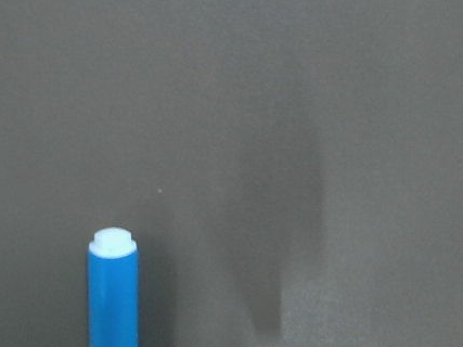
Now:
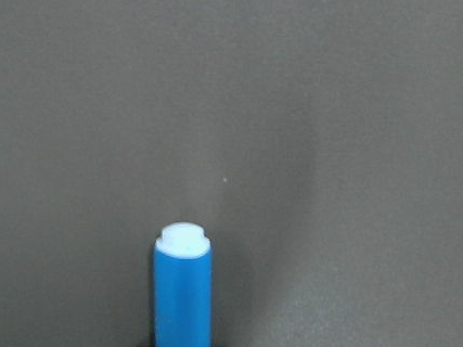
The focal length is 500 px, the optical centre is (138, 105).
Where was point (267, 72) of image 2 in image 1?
[191, 95]
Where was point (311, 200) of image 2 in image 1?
[232, 208]
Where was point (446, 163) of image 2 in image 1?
[352, 175]
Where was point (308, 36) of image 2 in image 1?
[226, 64]
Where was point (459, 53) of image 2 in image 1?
[361, 78]
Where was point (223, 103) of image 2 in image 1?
[153, 123]
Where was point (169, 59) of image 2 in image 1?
[105, 85]
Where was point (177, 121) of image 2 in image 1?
[113, 140]
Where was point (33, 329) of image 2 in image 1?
out of view
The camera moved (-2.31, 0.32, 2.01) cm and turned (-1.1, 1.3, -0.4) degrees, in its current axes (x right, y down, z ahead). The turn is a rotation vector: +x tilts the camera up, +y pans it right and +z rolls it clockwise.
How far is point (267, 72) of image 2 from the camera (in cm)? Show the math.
In image 1: (191, 95)
Lens distortion: small
Corrected for the turn = (191, 95) rotated by (1.1, -1.3, 0.4) degrees = (180, 86)
Shift in x = 180 - 267 = -87 px
Pixels from centre = 180 - 138 = 42 px
Depth = (focal length * move right - pixels from centre * move ahead) / shift = (500 * (-2.31) - 42 * 2.01) / (-87) = (-1155 - 84.42) / (-87) = -1239.42 / (-87) = 14.2 cm
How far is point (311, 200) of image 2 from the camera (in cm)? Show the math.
In image 1: (232, 208)
Lens distortion: small
Corrected for the turn = (232, 208) rotated by (1.1, -1.3, 0.4) degrees = (219, 198)
Shift in x = 219 - 311 = -92 px
Pixels from centre = 219 - 138 = 81 px
Depth = (focal length * move right - pixels from centre * move ahead) / shift = (500 * (-2.31) - 81 * 2.01) / (-92) = (-1155 - 162.81) / (-92) = -1317.81 / (-92) = 14.3 cm
